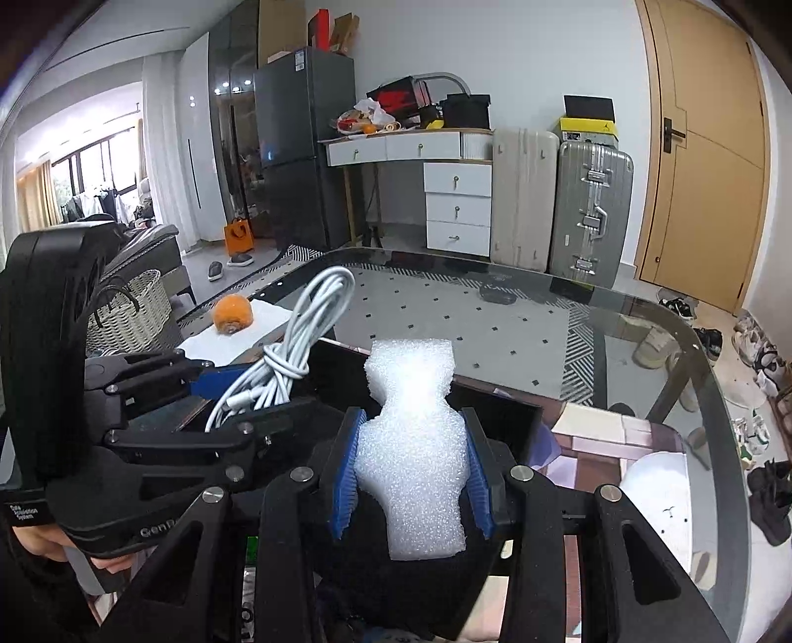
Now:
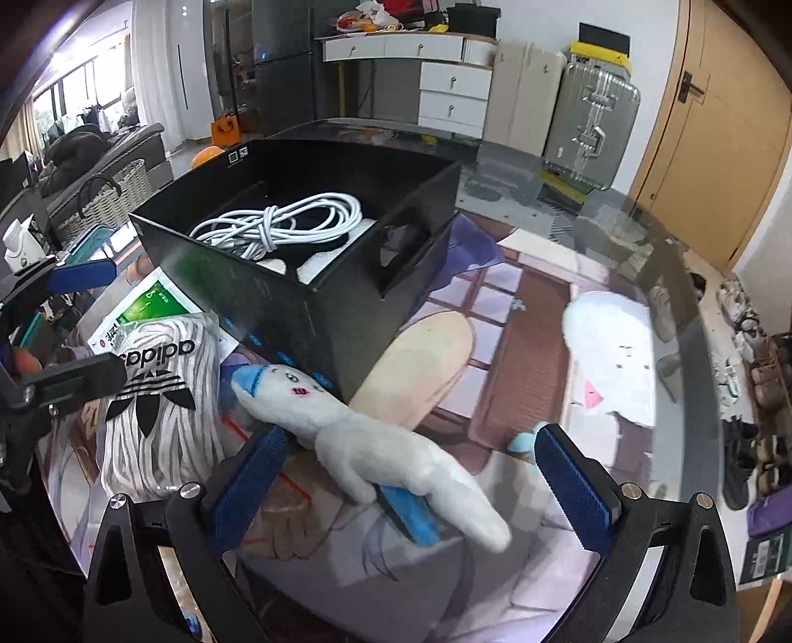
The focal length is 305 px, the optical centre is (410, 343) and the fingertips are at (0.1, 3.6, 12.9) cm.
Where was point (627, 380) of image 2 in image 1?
[670, 542]
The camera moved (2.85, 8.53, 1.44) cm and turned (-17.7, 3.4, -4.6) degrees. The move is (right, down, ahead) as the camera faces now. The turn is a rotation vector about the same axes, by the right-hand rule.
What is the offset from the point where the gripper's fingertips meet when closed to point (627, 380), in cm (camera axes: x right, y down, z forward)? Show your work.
In image 1: (670, 542)
Lens distortion: too large to triangulate
Depth by eye ≈ 15.3 cm
Right of the camera ≈ 13.5 cm
Down from the camera ≈ 2.3 cm
Offset = (right, down, depth) - fingertips = (13.5, 2.3, 15.3) - (0.1, 3.6, 12.9) = (13.4, -1.3, 2.4) cm
If I closed now, would that point be between the fingertips? no
